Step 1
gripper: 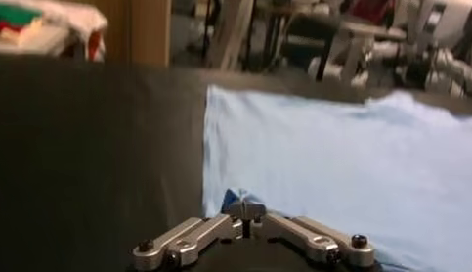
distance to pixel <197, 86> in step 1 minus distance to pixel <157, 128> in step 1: 6 in
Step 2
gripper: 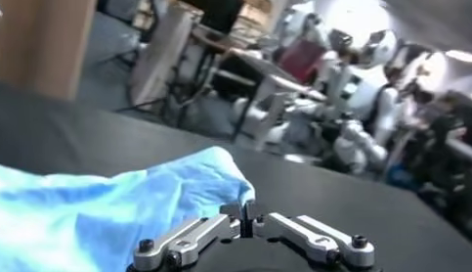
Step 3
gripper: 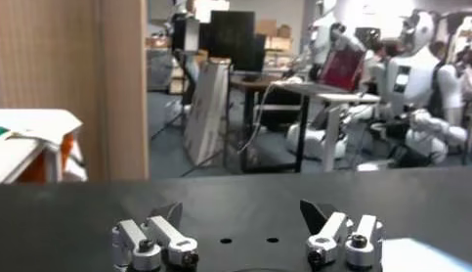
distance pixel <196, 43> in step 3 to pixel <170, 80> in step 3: 114 in
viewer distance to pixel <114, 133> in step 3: 69 in
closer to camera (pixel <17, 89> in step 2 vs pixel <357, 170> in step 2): pixel <17, 89> in step 2
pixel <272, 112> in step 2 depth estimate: 74 in
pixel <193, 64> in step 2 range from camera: 95 in
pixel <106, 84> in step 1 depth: 21 in
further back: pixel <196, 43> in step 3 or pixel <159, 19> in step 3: pixel <159, 19> in step 3
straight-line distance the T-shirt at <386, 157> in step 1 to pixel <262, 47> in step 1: 84 in
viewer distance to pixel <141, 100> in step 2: 101 in
